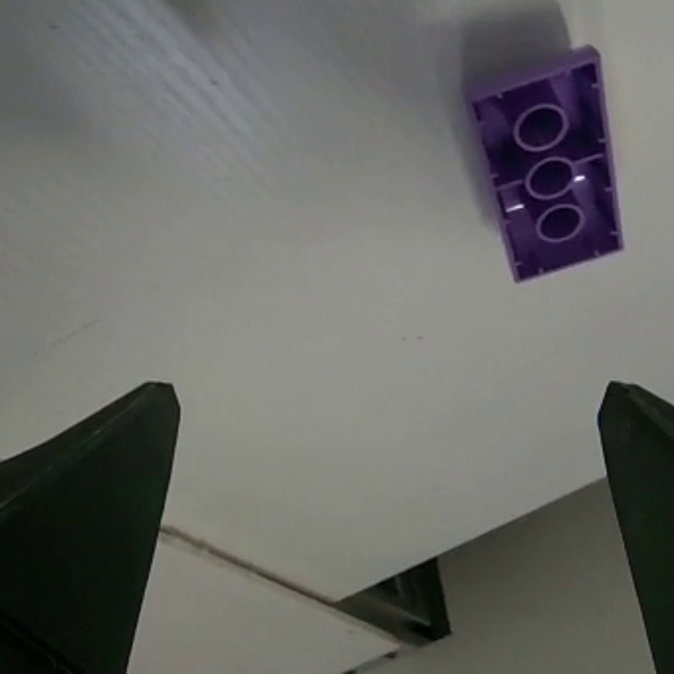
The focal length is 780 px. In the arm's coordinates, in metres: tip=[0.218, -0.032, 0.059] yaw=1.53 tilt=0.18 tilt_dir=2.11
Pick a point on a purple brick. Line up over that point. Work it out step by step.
Purple brick: pixel (550, 165)
Going straight down, the gripper lands at: (341, 158)
Gap right in the picture ≈ 0.051 m
Gap up in the picture ≈ 0.004 m
Picture right, in the arm's axes = (cos(yaw), sin(yaw)) = (cos(1.53), sin(1.53)) = (0.041, 0.999)
Picture up, in the arm's axes = (-sin(yaw), cos(yaw)) = (-0.999, 0.041)
Move = gap right × picture right + gap up × picture up = 0.051 × (0.041, 0.999) + 0.004 × (-0.999, 0.041) = (-0.002, 0.051) m
New position = tip + move = (0.218, -0.032) + (-0.002, 0.051) = (0.216, 0.019) m
Length of the move = √((-0.002)² + 0.051²) = 0.051 m
Lined up already (within 0.02 m)? 0.051 ≥ 0.02, so no
